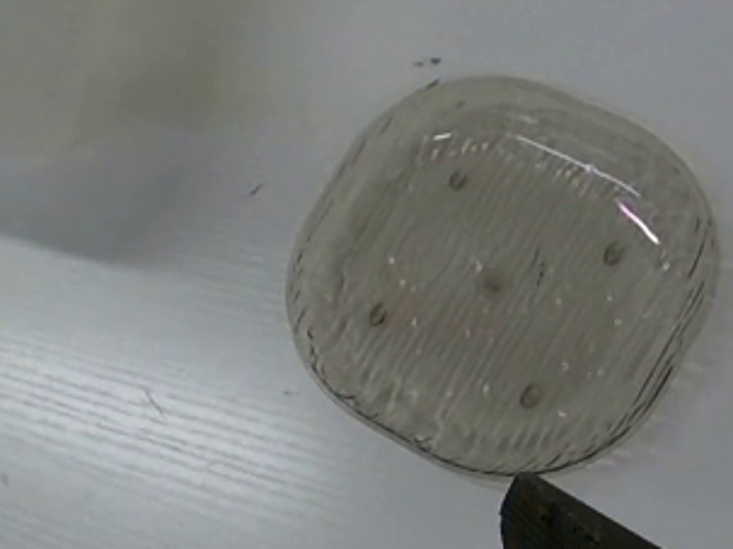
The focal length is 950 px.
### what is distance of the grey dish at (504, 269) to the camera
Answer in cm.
Around 37.1 centimetres.

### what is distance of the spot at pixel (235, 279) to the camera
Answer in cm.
Around 38.6 centimetres.

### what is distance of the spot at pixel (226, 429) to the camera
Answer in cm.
Around 36.9 centimetres.

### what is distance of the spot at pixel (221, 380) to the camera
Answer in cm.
Around 37.5 centimetres.

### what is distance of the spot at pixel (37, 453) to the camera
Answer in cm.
Around 37.6 centimetres.

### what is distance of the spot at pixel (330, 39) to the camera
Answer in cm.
Around 41.1 centimetres.

